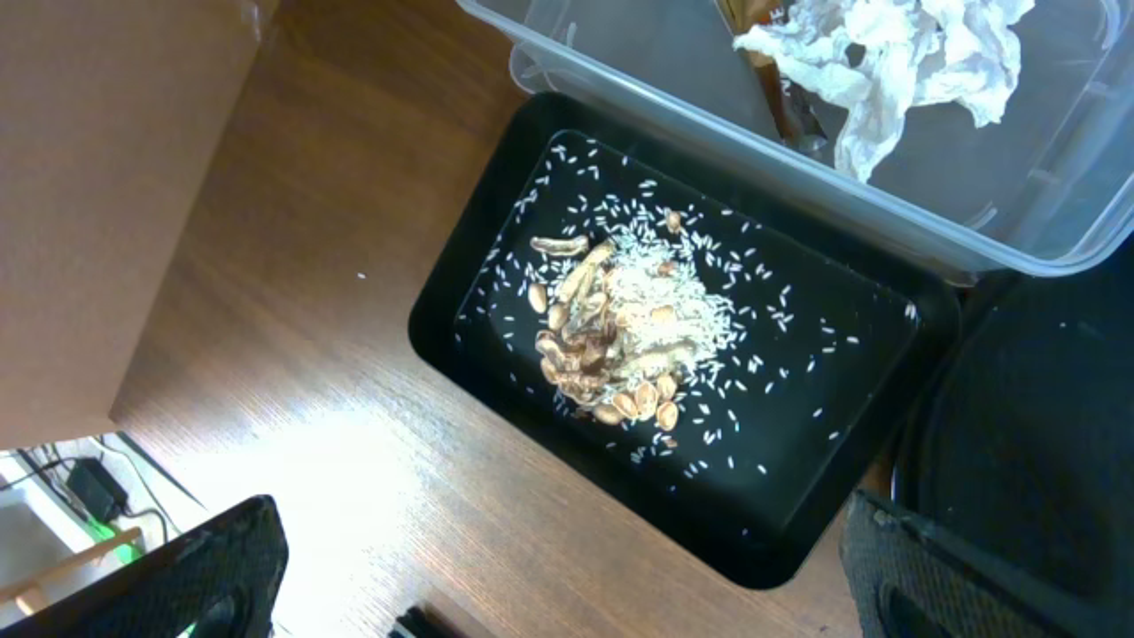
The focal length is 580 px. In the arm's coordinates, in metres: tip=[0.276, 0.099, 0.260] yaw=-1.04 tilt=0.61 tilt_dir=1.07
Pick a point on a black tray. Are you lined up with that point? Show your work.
Black tray: pixel (746, 514)
Going straight down, the gripper lands at: (716, 401)
Error right in the picture: about 0.018 m
Error up in the picture: about -0.066 m
Picture right, in the arm's axes = (cos(yaw), sin(yaw)) = (cos(-1.04), sin(-1.04)) = (0.506, -0.862)
Picture up, in the arm's axes = (-sin(yaw), cos(yaw)) = (0.862, 0.506)
Move = error right * picture right + error up * picture up = 0.018 * (0.506, -0.862) + (-0.066) * (0.862, 0.506) = (-0.048, -0.049) m
Target = tip + move = (0.276, 0.099) + (-0.048, -0.049) = (0.228, 0.050) m
Length of the move = sqrt((-0.048)^2 + (-0.049)^2) = 0.069 m
Lined up (within 0.02 m)? 0.069 >= 0.02, so no
